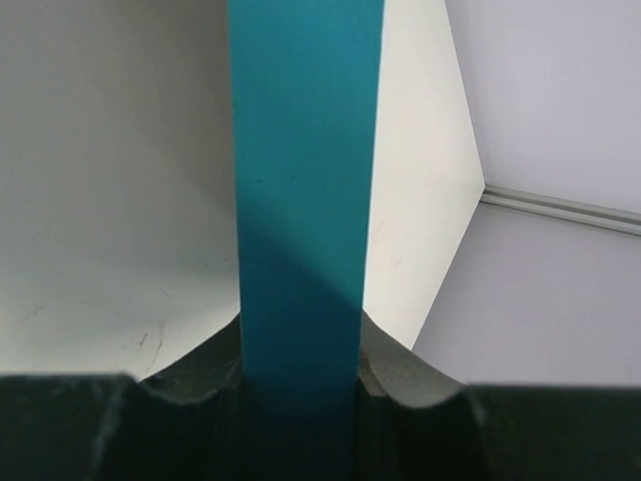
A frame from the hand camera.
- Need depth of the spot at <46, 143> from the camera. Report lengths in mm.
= 216
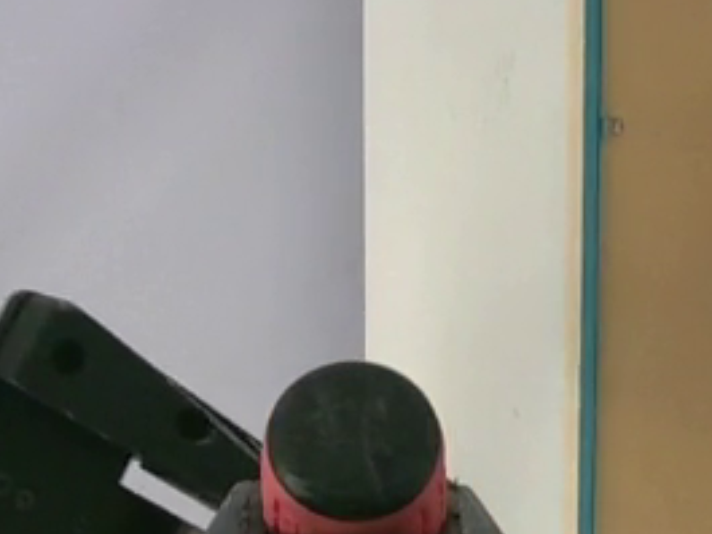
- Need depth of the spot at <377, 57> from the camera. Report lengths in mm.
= 853
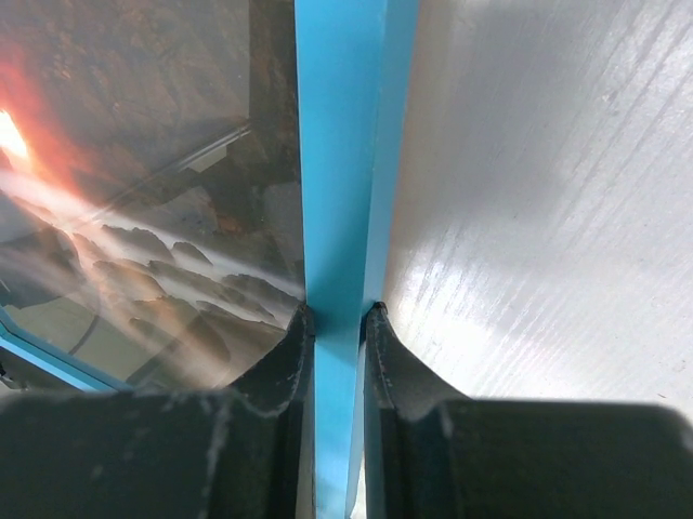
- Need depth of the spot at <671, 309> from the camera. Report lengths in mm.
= 123
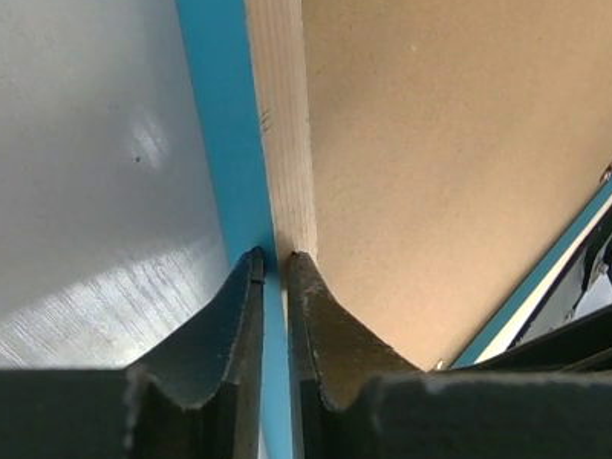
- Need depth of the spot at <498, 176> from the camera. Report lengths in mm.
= 266
